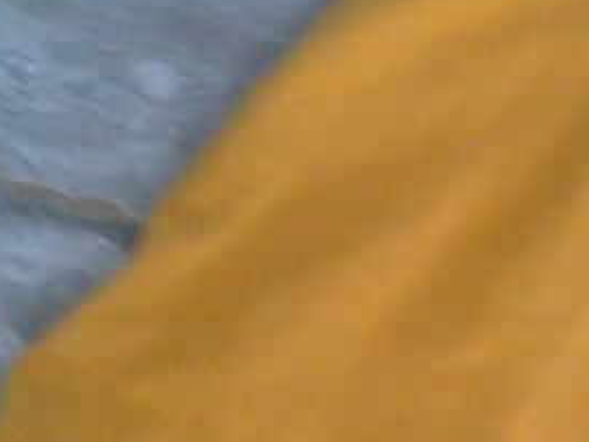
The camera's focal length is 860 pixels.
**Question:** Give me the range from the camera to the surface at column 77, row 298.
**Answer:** 21.4 cm

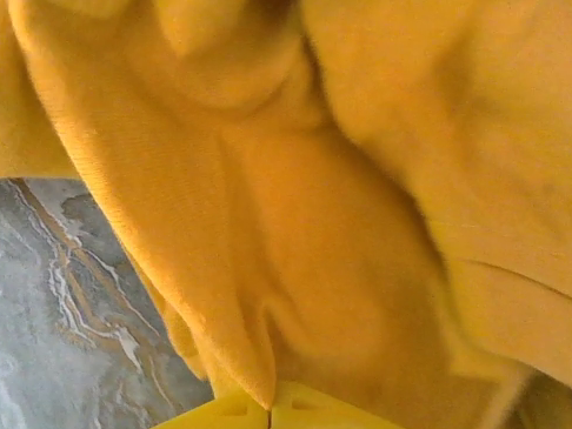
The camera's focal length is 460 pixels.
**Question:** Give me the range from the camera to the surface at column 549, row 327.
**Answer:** 9.2 cm

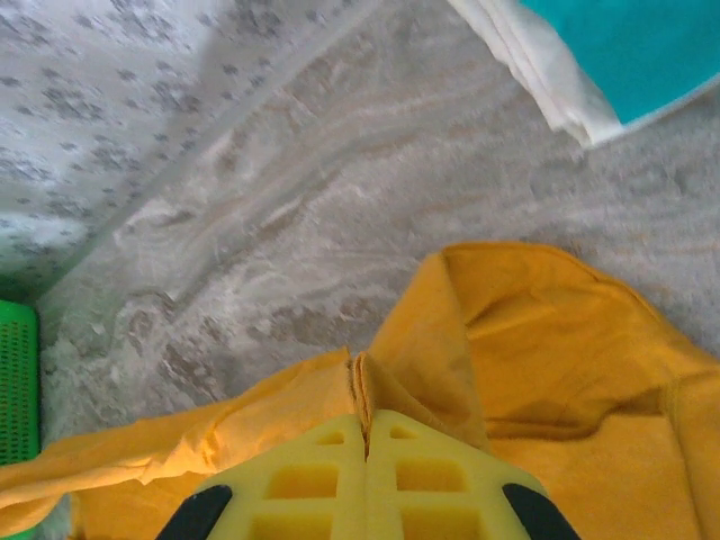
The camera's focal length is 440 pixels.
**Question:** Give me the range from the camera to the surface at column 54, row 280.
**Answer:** 61.6 cm

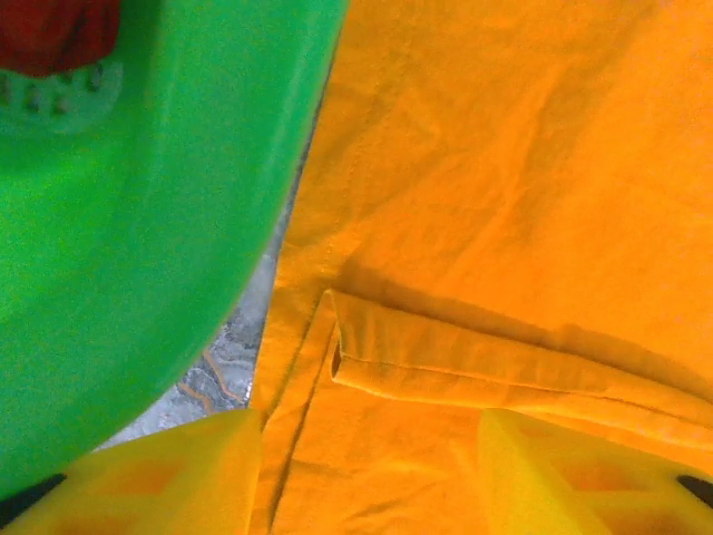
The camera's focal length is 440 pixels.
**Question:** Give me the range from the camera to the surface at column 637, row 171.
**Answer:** 16.3 cm

